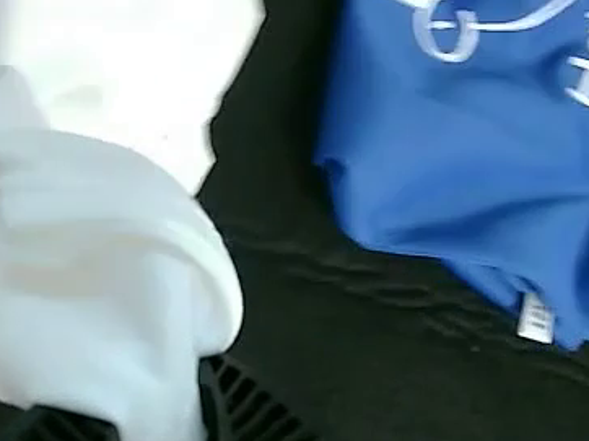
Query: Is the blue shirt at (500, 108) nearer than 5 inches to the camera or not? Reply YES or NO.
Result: NO
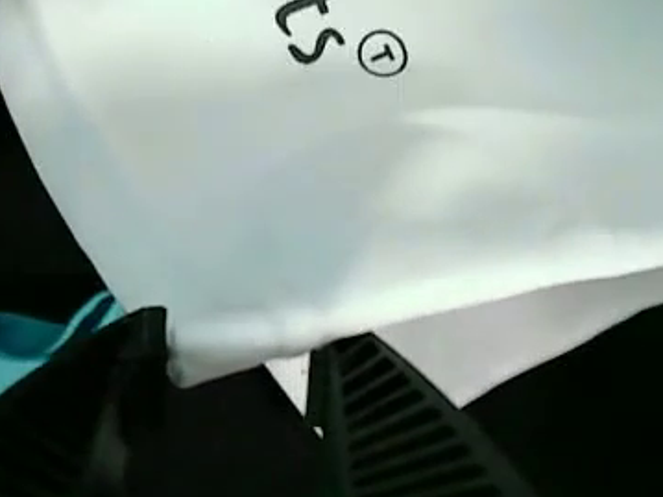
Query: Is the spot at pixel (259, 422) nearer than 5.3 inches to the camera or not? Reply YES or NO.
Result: NO
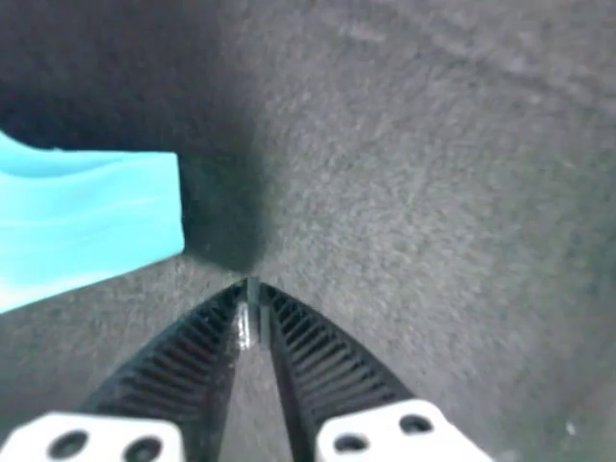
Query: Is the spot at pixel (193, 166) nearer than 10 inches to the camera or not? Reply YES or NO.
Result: YES
